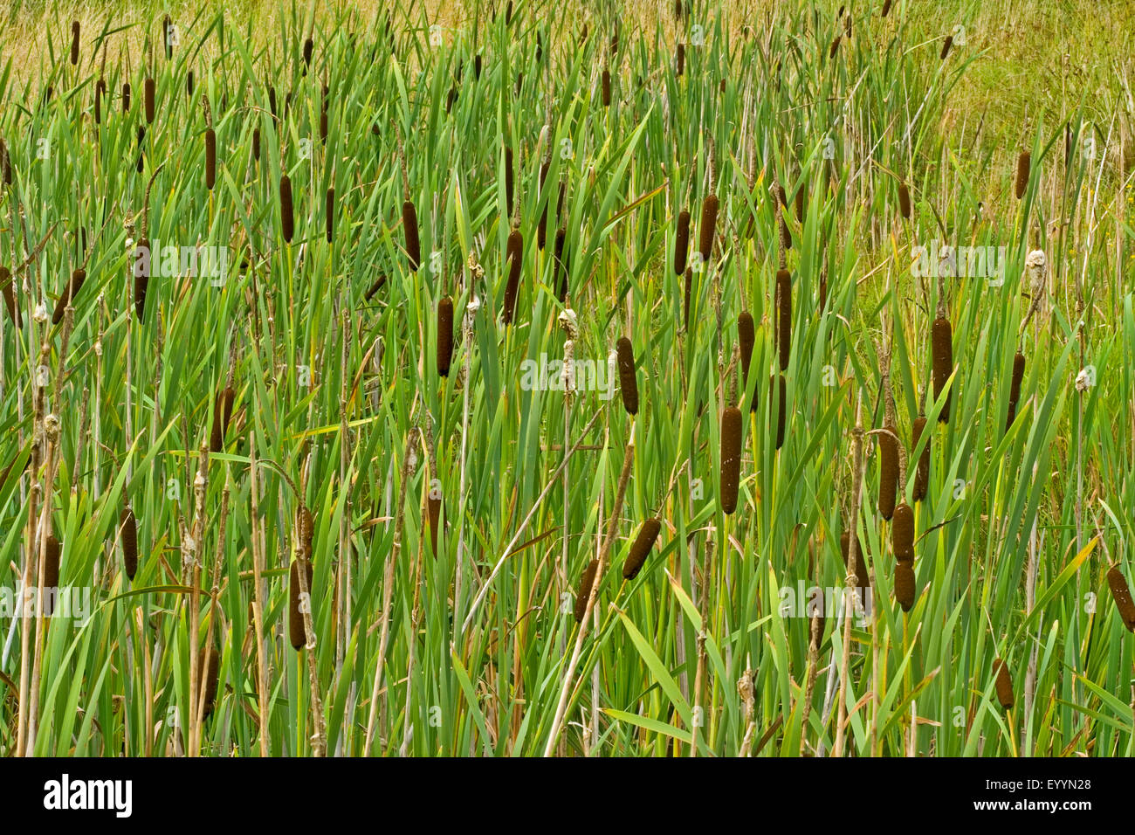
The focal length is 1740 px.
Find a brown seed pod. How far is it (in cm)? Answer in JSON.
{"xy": [730, 457], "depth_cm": 244.7}
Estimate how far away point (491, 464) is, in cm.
310.6
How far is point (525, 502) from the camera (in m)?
3.037
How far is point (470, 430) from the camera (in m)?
3.207
